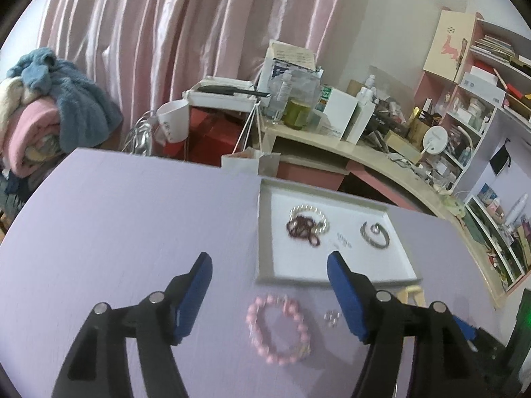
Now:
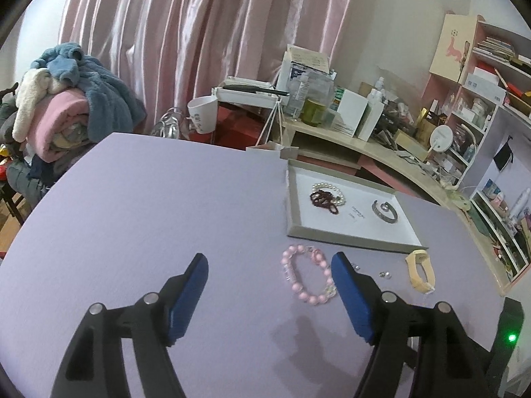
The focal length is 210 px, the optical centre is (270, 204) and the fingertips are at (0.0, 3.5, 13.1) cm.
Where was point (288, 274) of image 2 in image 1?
[252, 337]
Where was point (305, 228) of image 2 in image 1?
[278, 272]
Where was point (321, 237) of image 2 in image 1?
[297, 281]
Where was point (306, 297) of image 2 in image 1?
[274, 361]
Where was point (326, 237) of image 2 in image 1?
[303, 281]
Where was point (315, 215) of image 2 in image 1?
[291, 252]
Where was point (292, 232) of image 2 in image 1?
[260, 280]
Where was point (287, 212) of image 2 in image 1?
[256, 252]
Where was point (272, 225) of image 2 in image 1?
[241, 264]
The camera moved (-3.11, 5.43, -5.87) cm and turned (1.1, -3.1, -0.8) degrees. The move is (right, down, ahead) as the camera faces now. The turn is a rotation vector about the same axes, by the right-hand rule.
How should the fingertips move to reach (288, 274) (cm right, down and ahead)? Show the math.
In image 1: (252, 337)
Lens distortion: too large to triangulate
Estimated depth ≈ 24.1 cm
Right of the camera ≈ 2.1 cm
Down from the camera ≈ 8.4 cm
From the fingertips = (right, down, depth) − fingertips = (2.1, 8.4, 24.1) − (0.0, 3.5, 13.1) = (2.1, 4.9, 11.0) cm
Would closing now pinch that exact spot? no
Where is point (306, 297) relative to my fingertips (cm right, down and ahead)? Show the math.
In image 1: (274, 361)
Lens distortion: too large to triangulate
Estimated depth ≈ 22.5 cm
Right of the camera ≈ 4.2 cm
Down from the camera ≈ 10.9 cm
From the fingertips = (right, down, depth) − fingertips = (4.2, 10.9, 22.5) − (0.0, 3.5, 13.1) = (4.2, 7.4, 9.4) cm
Would closing now pinch that exact spot? no
